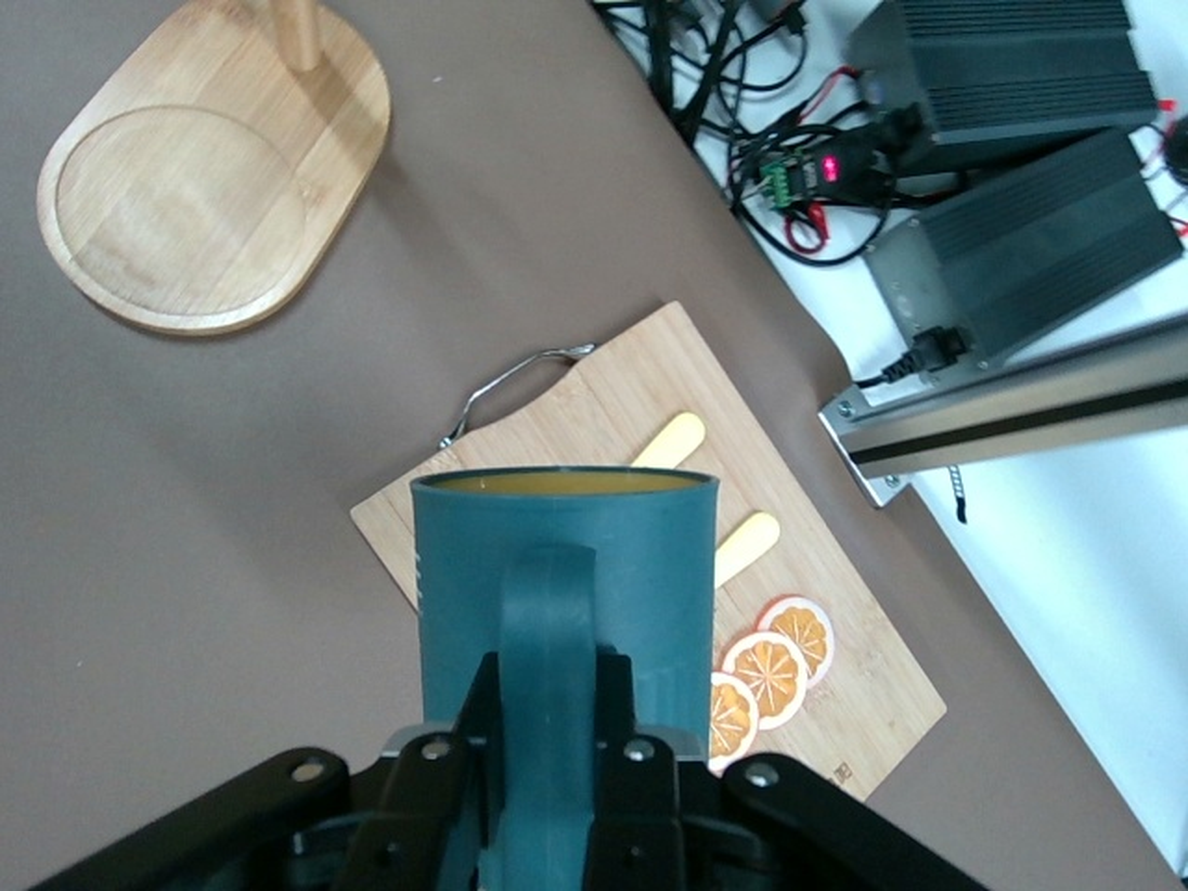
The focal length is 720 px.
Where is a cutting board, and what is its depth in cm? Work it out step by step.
Location: (195, 193)
Edge pixels: (116, 73), (323, 250)
Size in pixels = √((323 - 116)² + (250 - 73)²) = 272 px
Physical size ≈ 14.1 cm
Distance = focal length × physical size / size in pixels = 720 × 14.1 / 272 = 37.3 cm
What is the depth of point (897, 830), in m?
0.097
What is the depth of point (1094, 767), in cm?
53.0
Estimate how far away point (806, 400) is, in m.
0.494
